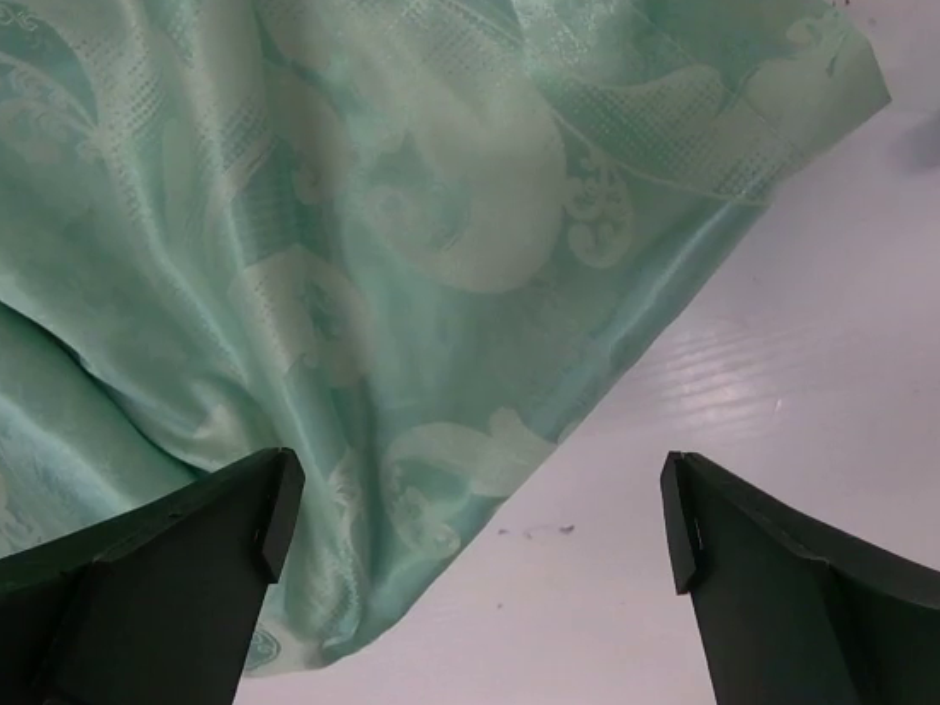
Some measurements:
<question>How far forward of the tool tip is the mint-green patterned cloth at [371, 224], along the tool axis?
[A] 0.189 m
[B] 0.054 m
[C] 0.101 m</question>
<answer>C</answer>
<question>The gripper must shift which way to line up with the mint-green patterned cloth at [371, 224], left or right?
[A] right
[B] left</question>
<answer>B</answer>
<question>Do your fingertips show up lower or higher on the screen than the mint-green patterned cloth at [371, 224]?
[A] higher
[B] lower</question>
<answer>B</answer>
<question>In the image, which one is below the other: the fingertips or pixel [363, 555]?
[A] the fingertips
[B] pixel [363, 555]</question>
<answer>B</answer>
